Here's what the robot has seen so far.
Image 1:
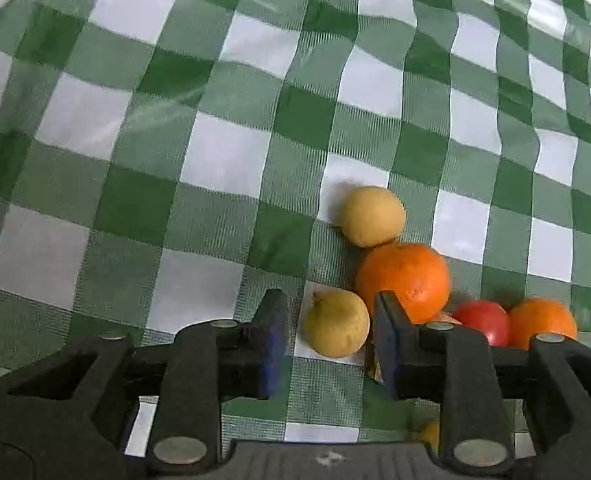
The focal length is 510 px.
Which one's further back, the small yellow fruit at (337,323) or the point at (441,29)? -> the point at (441,29)
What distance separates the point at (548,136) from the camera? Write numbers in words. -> twenty-seven centimetres
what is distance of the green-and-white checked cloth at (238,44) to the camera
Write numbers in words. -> twenty-two centimetres
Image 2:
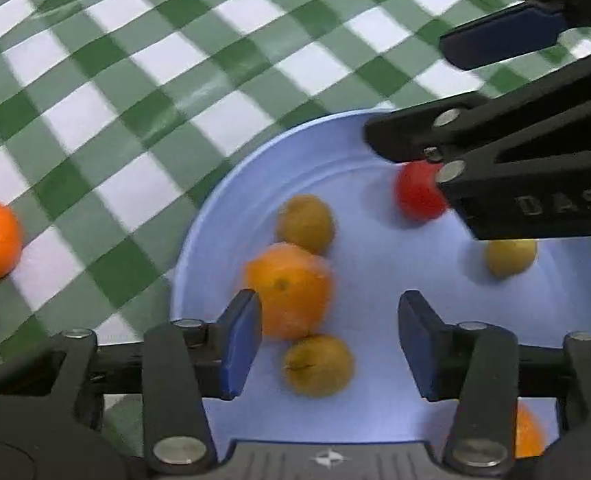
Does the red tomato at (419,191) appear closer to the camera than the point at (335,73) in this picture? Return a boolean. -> true
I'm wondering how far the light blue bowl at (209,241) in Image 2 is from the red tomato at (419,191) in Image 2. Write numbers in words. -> ten centimetres
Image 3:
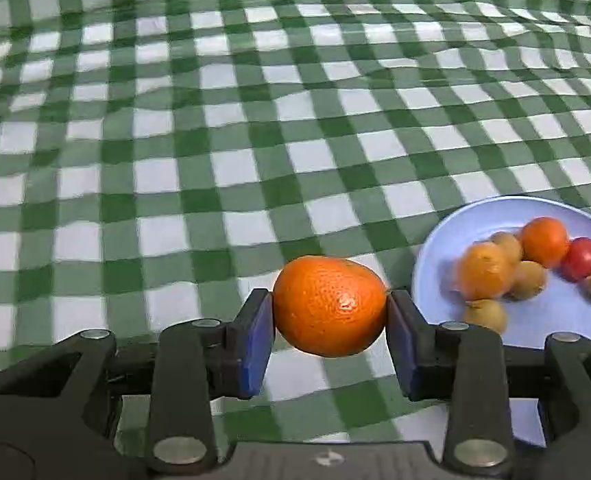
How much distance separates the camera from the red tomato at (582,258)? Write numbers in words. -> thirty-two centimetres
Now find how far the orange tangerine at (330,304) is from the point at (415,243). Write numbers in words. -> twenty-three centimetres
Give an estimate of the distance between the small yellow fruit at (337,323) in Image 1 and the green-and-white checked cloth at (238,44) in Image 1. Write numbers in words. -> thirteen centimetres
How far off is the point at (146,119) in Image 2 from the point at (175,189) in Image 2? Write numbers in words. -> four centimetres
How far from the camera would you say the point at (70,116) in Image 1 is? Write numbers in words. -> nineteen centimetres
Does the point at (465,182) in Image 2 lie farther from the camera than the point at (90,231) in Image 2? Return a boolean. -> false
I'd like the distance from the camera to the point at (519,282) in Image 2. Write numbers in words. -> twenty-three centimetres
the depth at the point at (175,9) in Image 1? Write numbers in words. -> twenty-one centimetres
